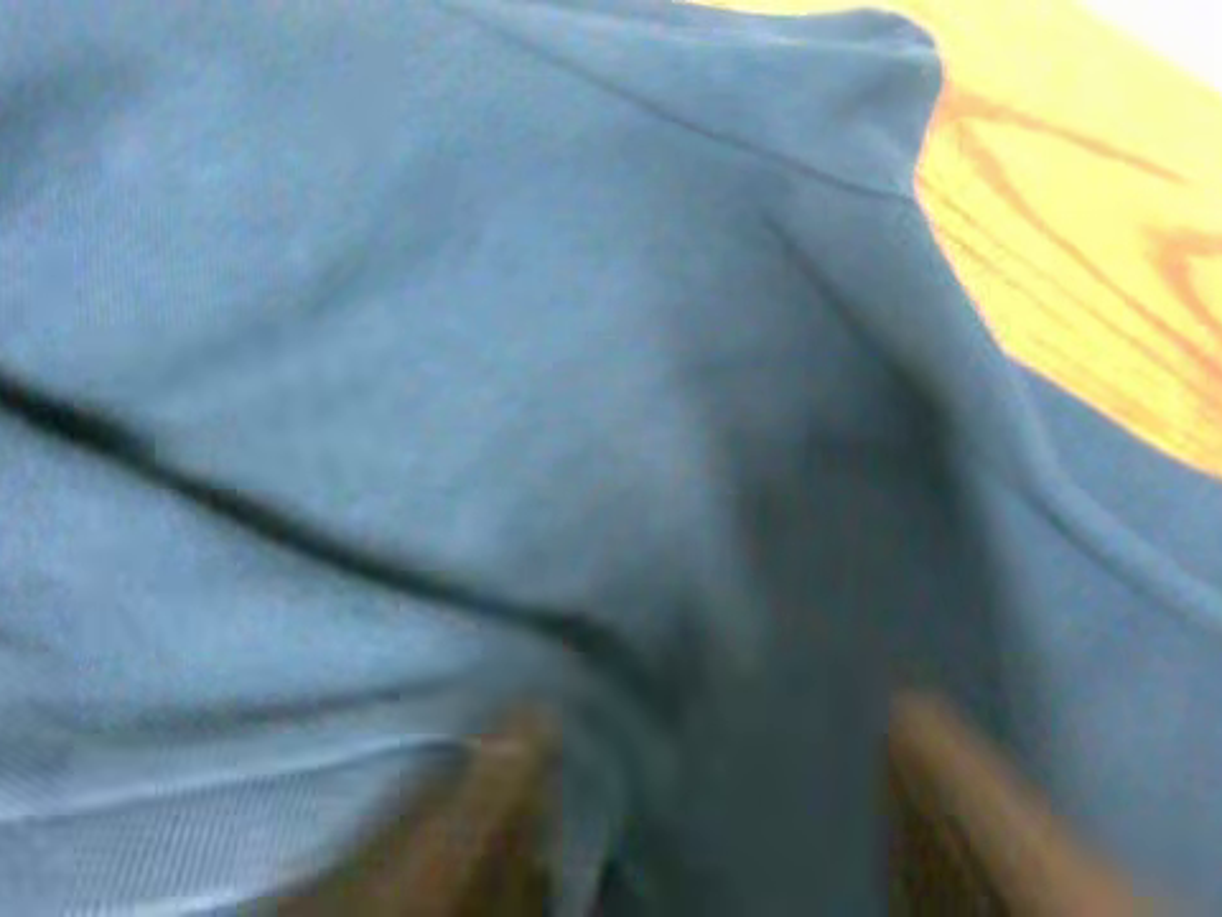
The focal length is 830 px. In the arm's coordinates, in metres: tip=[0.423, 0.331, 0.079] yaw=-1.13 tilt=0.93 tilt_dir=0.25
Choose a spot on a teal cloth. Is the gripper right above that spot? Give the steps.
Teal cloth: at (752, 587)
Going straight down, the gripper lands at: (621, 809)
Gap right in the image: about 0.028 m
Gap up in the image: about 0.049 m
Image right, in the arm's axes = (cos(yaw), sin(yaw)) = (cos(-1.13), sin(-1.13)) = (0.427, -0.904)
Image up, in the arm's axes = (-sin(yaw), cos(yaw)) = (0.904, 0.427)
Move = gap right * image right + gap up * image up = 0.028 * (0.427, -0.904) + 0.049 * (0.904, 0.427) = (0.056, -0.004) m
Target = tip + move = (0.423, 0.331) + (0.056, -0.004) = (0.479, 0.327) m
Length of the move = sqrt(0.056^2 + (-0.004)^2) = 0.056 m
Lined up (within 0.02 m)? 0.056 >= 0.02, so no
